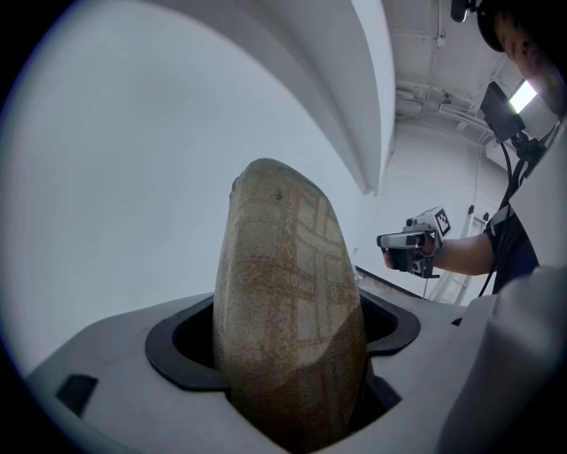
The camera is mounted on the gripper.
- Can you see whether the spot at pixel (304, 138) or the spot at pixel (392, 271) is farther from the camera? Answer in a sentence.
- The spot at pixel (392, 271) sits farther back.
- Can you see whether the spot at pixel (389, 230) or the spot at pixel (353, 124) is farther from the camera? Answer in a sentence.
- The spot at pixel (389, 230) sits farther back.
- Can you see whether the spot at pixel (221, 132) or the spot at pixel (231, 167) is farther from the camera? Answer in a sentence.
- The spot at pixel (231, 167) sits farther back.
